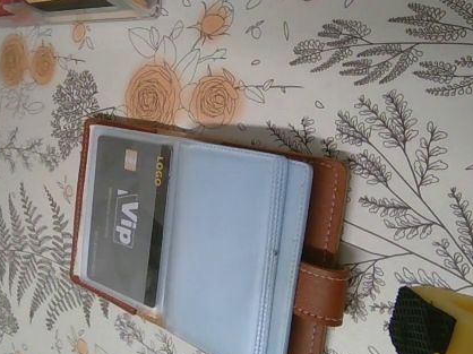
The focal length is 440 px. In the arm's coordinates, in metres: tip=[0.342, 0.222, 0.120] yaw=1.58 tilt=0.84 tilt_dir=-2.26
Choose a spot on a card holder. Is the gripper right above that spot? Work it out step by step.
Card holder: at (321, 245)
Spot straight below the gripper: (348, 242)
Gap right in the image ≈ -0.008 m
Gap up in the image ≈ -0.001 m
Image right, in the arm's axes = (cos(yaw), sin(yaw)) = (cos(1.58), sin(1.58)) = (-0.009, 1.000)
Image up, in the arm's axes = (-sin(yaw), cos(yaw)) = (-1.000, -0.009)
Move = gap right × image right + gap up × image up = -0.008 × (-0.009, 1.000) + (-0.001) × (-1.000, -0.009) = (0.001, -0.008) m
New position = tip + move = (0.342, 0.222) + (0.001, -0.008) = (0.343, 0.214) m
Length of the move = √(0.001² + (-0.008)²) = 0.008 m
Lined up (within 0.02 m)? 0.008 < 0.02, so yes
